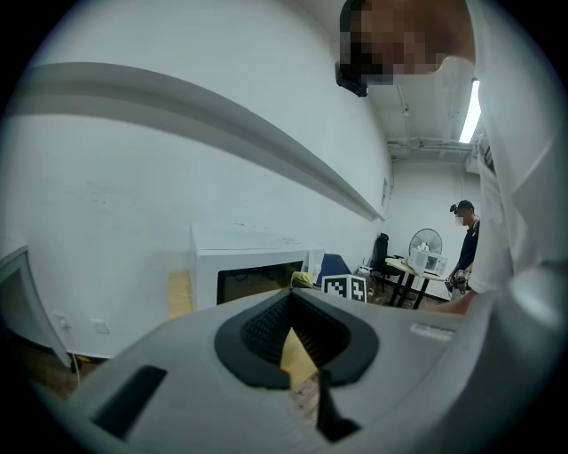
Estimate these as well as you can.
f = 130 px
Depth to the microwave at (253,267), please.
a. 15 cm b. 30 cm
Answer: b
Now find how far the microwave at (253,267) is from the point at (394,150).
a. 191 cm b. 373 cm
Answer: b
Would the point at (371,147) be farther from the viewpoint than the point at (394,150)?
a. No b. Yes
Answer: a
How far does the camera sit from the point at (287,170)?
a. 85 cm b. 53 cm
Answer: a
